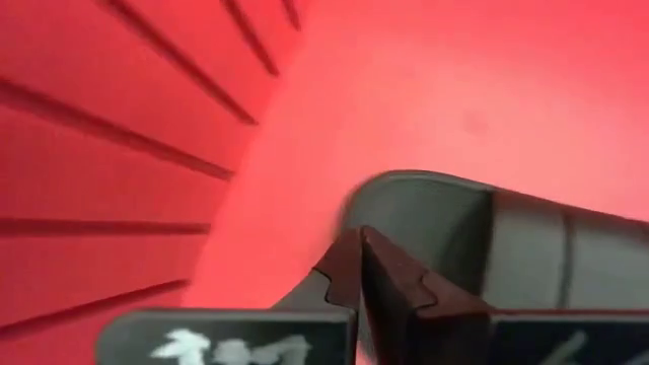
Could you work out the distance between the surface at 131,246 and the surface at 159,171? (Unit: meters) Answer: The actual distance between the surface at 131,246 and the surface at 159,171 is close to 0.031 meters.
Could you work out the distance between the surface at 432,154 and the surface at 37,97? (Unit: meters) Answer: The actual distance between the surface at 432,154 and the surface at 37,97 is close to 0.158 meters.
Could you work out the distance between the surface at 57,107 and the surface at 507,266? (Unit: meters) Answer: The actual distance between the surface at 57,107 and the surface at 507,266 is close to 0.166 meters.
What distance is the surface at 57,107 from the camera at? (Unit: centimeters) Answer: Seen from the camera, the surface at 57,107 lies at a depth of 8.3 centimeters.
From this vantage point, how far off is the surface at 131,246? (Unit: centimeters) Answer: The surface at 131,246 has a depth from the camera of 12.6 centimeters.
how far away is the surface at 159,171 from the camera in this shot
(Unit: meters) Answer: The estimated depth of the surface at 159,171 from the camera is 0.127 meters.
